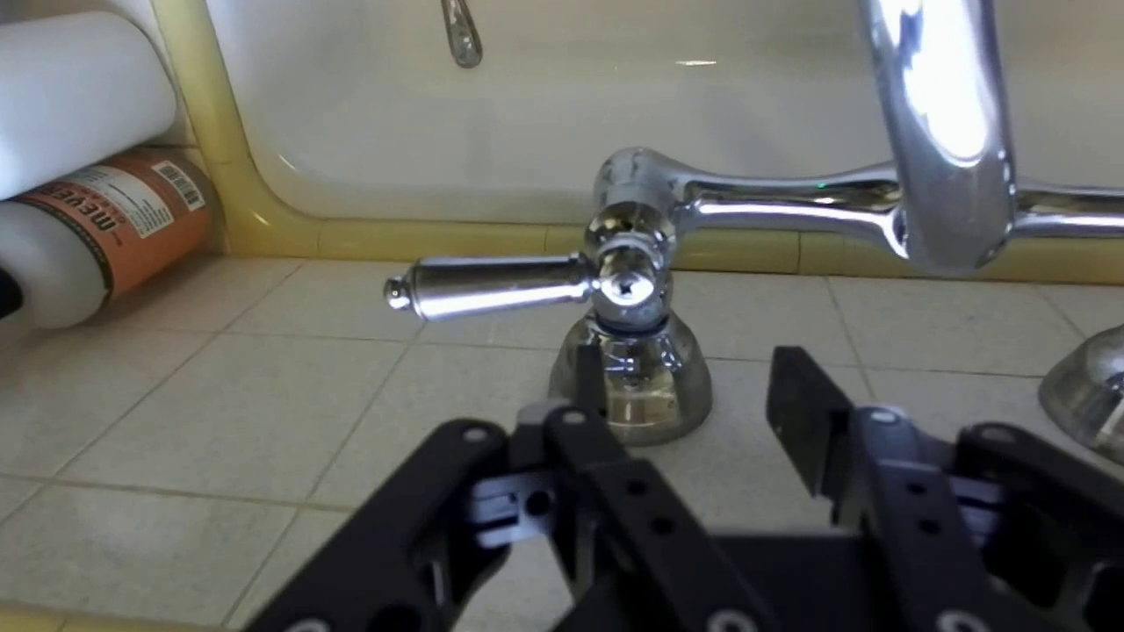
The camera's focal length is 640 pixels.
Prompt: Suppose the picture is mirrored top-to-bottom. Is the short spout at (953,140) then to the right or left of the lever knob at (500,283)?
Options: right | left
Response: right

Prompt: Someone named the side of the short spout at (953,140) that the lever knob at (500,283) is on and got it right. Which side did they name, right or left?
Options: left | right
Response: left

